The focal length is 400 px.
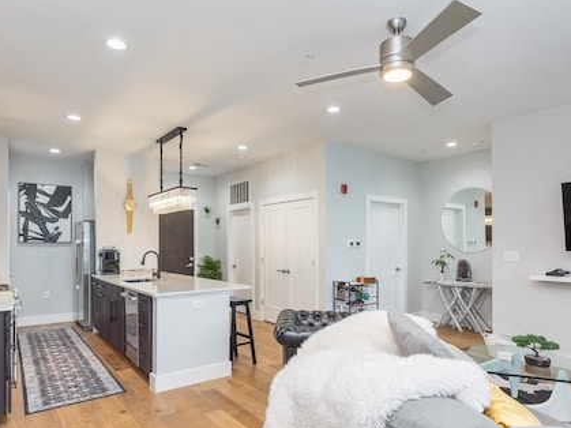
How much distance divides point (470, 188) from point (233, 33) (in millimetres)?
4683

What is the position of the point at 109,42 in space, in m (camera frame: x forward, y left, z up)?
(2.89, 1.21, 1.18)

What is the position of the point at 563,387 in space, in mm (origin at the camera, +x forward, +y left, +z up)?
(2788, -2011, -1258)

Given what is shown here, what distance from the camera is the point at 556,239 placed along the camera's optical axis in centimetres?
407

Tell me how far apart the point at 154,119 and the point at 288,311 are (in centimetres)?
265

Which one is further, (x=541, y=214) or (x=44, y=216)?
(x=44, y=216)

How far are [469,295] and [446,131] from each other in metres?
2.51

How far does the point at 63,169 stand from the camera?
6.80 meters

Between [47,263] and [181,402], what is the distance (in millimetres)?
4487

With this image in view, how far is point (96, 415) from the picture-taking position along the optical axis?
304 centimetres

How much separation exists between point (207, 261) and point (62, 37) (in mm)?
4992

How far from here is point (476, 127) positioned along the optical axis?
4.77m

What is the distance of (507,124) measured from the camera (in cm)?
448

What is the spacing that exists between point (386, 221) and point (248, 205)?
2392mm

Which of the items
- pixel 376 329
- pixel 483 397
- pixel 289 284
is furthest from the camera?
pixel 289 284

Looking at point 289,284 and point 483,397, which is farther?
point 289,284

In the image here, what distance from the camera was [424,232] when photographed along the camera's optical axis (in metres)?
6.72

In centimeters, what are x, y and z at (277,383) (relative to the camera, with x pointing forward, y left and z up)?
(199, 4, -86)

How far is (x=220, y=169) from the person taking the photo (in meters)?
7.56

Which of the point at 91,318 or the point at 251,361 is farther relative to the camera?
the point at 91,318

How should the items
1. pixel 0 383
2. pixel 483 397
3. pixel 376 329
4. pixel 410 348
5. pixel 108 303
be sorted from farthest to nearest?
pixel 108 303 > pixel 0 383 > pixel 376 329 > pixel 410 348 > pixel 483 397

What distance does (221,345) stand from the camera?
3.88 meters

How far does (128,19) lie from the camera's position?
2.61 metres
